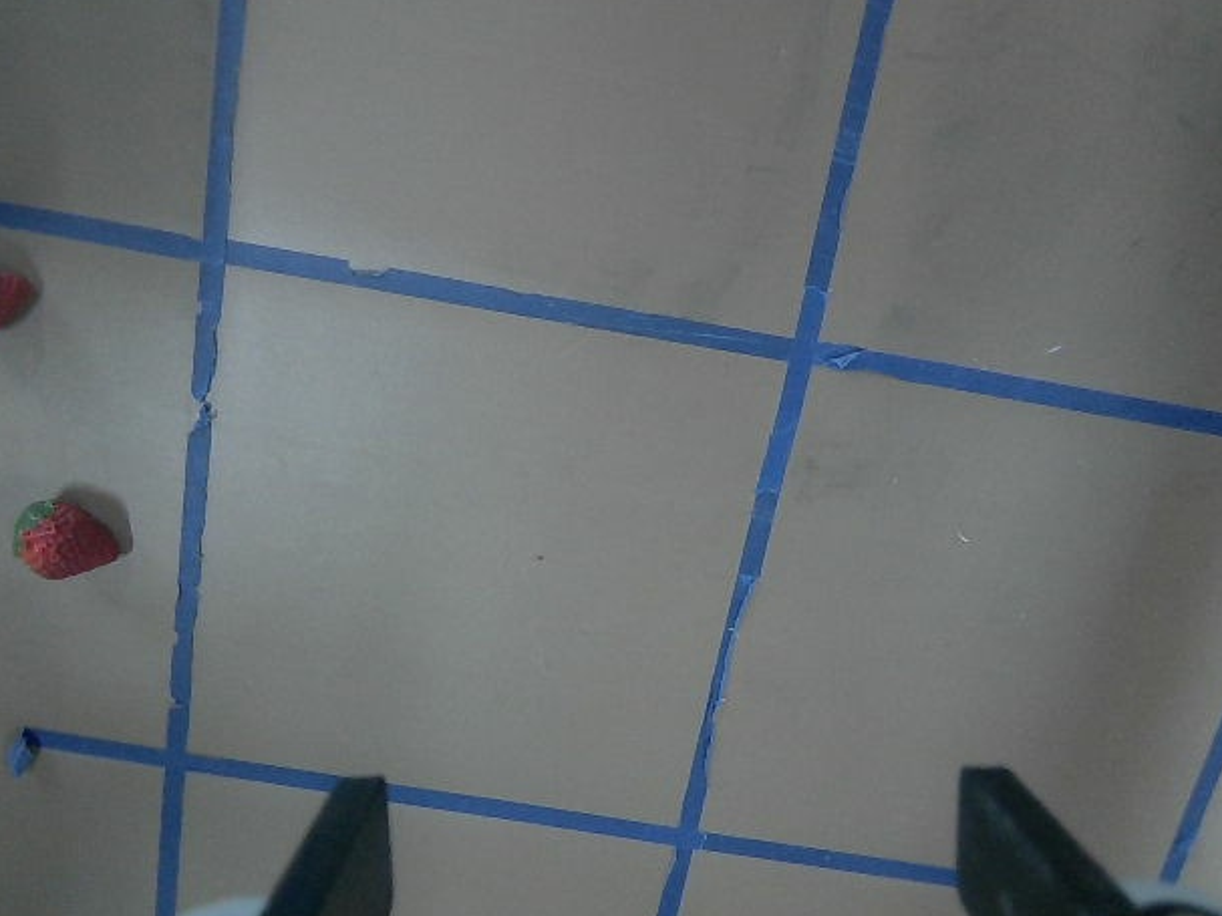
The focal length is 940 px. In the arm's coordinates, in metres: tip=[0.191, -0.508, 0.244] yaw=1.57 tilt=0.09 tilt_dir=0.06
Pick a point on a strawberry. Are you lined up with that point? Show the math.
Strawberry: at (59, 540)
Spot straight below the gripper: (627, 485)
Offset right in the image ≈ -0.232 m
Offset up in the image ≈ -0.013 m
Image right, in the arm's axes = (cos(yaw), sin(yaw)) = (cos(1.57), sin(1.57)) = (0.001, 1.000)
Image up, in the arm's axes = (-sin(yaw), cos(yaw)) = (-1.000, 0.001)
Move = offset right × image right + offset up × image up = -0.232 × (0.001, 1.000) + (-0.013) × (-1.000, 0.001) = (0.013, -0.232) m
Target = tip + move = (0.191, -0.508) + (0.013, -0.232) = (0.204, -0.740) m
Distance to move = √(0.013² + (-0.232)²) = 0.232 m
Lined up (within 0.02 m)? 0.232 ≥ 0.02, so no
